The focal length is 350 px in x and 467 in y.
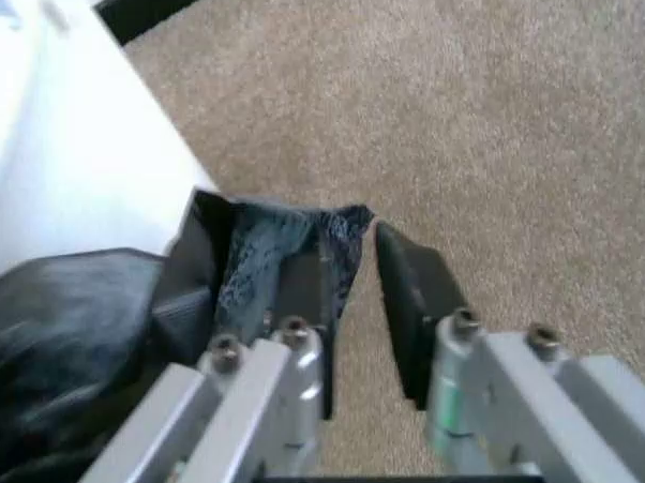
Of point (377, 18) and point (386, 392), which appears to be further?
point (377, 18)

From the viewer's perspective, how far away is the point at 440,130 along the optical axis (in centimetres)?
34.8

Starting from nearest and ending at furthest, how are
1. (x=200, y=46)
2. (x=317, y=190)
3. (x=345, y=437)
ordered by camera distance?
(x=345, y=437) → (x=317, y=190) → (x=200, y=46)

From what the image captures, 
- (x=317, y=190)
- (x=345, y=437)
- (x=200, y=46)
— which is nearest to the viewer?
(x=345, y=437)

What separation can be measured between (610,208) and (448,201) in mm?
127

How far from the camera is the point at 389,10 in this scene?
0.402m

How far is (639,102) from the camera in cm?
31.4

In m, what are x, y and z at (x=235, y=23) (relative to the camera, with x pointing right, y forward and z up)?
(-0.114, 0.453, 0.214)

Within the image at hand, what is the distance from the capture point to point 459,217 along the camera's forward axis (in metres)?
0.322

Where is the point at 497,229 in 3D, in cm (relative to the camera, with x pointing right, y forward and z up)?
(15.4, 31.1, 0.8)

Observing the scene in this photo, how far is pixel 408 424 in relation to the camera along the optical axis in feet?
0.936

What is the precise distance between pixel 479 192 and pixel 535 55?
0.407ft

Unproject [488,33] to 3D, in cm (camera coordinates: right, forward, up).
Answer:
(17.1, 36.5, 16.1)

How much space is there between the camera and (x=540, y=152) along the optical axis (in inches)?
12.65

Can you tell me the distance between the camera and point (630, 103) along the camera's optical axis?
315 millimetres

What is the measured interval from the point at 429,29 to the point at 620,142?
0.637 ft

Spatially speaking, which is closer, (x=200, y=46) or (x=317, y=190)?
(x=317, y=190)

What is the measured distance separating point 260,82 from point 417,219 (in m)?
0.225

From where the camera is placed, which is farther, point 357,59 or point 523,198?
point 357,59

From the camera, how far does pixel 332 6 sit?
1.385 ft

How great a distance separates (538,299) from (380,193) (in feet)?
0.491

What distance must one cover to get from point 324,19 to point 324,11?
0.010m

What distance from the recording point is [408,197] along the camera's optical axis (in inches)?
13.29
